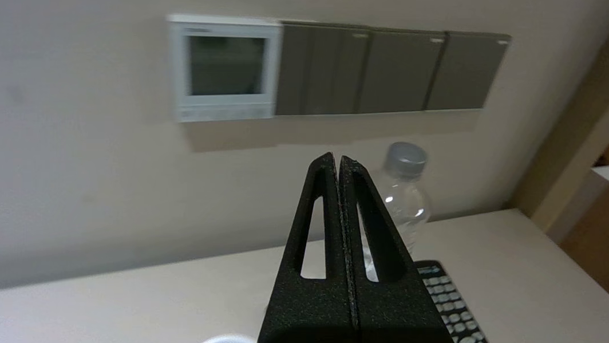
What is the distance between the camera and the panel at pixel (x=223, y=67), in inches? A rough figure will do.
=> 12
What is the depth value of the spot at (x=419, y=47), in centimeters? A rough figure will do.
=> 36
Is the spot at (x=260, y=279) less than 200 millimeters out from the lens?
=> No.
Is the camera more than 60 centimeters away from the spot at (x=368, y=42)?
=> No.
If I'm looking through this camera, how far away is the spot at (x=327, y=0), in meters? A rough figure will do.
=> 0.32
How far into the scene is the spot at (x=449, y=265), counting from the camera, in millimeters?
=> 468
